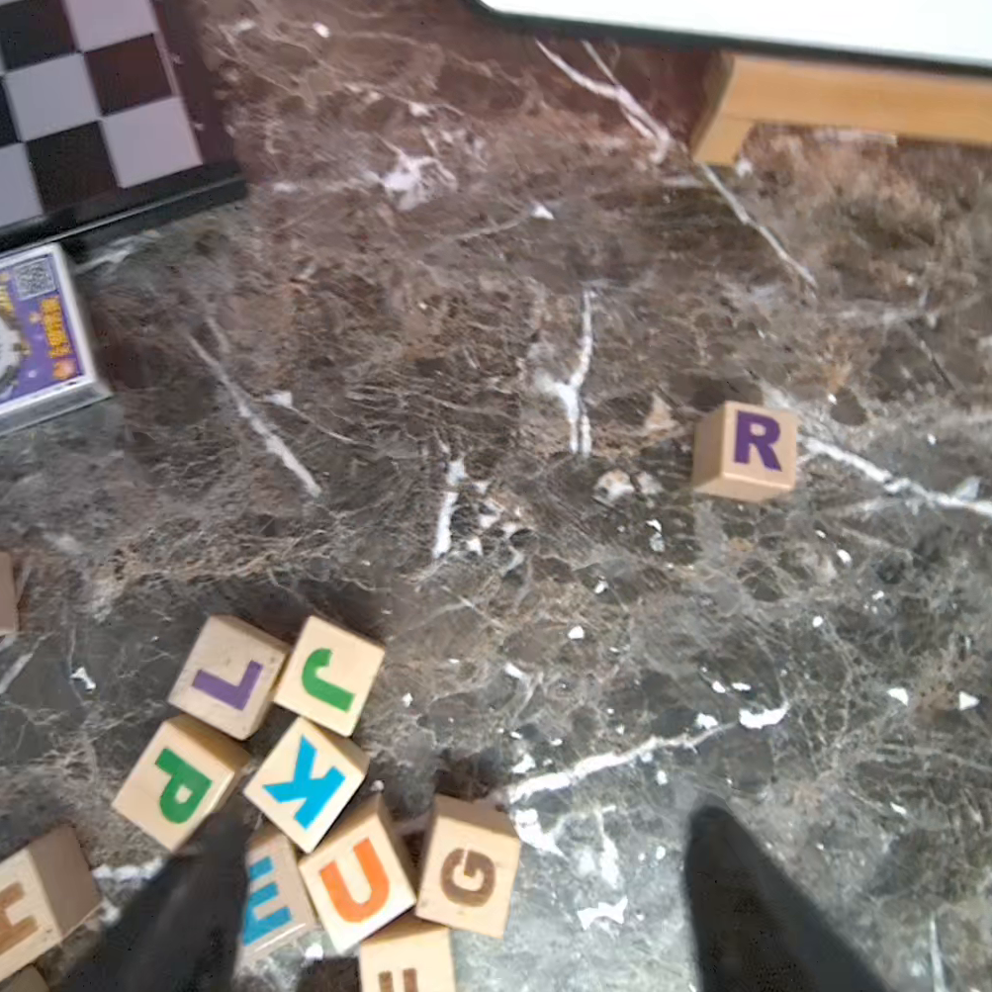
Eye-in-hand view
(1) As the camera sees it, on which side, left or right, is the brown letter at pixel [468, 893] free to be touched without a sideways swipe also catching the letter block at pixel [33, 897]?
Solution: right
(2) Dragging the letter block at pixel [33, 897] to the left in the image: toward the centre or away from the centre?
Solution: away from the centre
